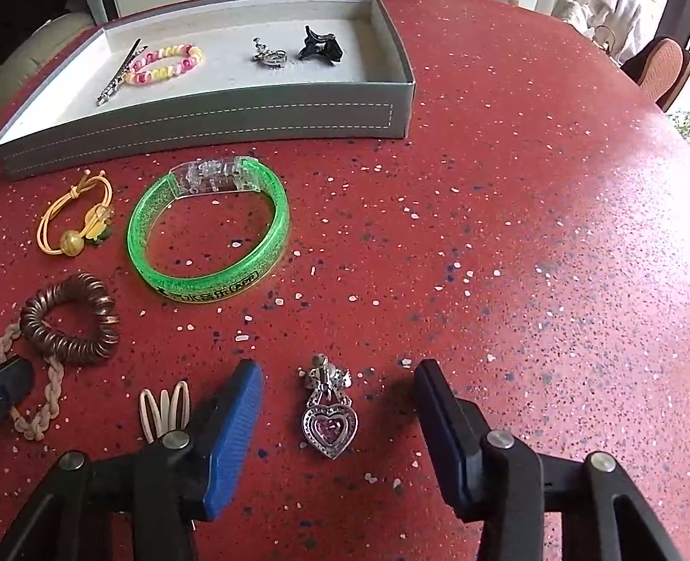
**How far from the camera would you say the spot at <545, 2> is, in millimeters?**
812 mm

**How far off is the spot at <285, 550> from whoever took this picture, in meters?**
0.096 m

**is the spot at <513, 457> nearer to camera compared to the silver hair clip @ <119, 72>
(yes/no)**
yes

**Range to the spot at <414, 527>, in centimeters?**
10.1 cm

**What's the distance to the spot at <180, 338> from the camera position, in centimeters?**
13.3 cm

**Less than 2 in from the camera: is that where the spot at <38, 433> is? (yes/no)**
no

